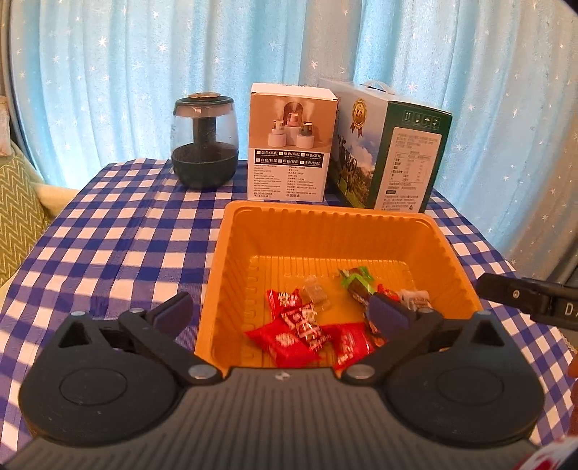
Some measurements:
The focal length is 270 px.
### how about the green carton at pixel (x=397, y=156), is it farther than 20 centimetres from the camera
Yes

### Compute the depth of the dark humidifier jar at pixel (x=205, y=145) in camera coordinates. Answer in a sentence.
The distance from the camera to the dark humidifier jar at pixel (x=205, y=145) is 44 centimetres.

### What depth would a depth sensor at the camera report for the blue star-print curtain at pixel (x=144, y=72)? Answer in a sentence.
The blue star-print curtain at pixel (x=144, y=72) is at a depth of 62 centimetres.

### Does the orange plastic tray at pixel (x=325, y=213) appear closer to the camera than the white carton at pixel (x=289, y=145) in this picture?
Yes

### camera to the blue-and-white checked tablecloth at pixel (x=119, y=253) distance pls
Answer in a sentence.
The camera depth at the blue-and-white checked tablecloth at pixel (x=119, y=253) is 32 centimetres.

### Which is nearer to us in this shot, pixel (x=381, y=257) or pixel (x=199, y=20)? Answer in a sentence.
Comparing how far pixel (x=381, y=257) and pixel (x=199, y=20) are from the camera, the nearer is pixel (x=381, y=257).

### Pixel (x=200, y=67) — depth? Answer in a sentence.
Measured from the camera, pixel (x=200, y=67) is 59 centimetres away.

